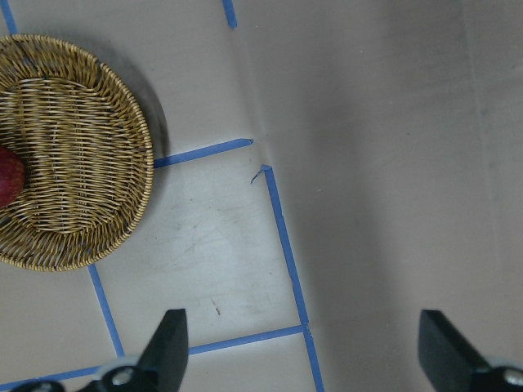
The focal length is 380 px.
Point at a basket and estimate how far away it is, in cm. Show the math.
Position in the image: (73, 122)
Edge pixels: (76, 46), (76, 268)
Span in the image = 268 - 46 = 222 px
Physical span ≈ 23.4 cm
Depth = focal length × physical span / span in the image = 380 × 23.4 / 222 = 40.1 cm
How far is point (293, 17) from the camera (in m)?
0.399
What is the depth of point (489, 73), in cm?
40.2
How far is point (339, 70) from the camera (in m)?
0.408
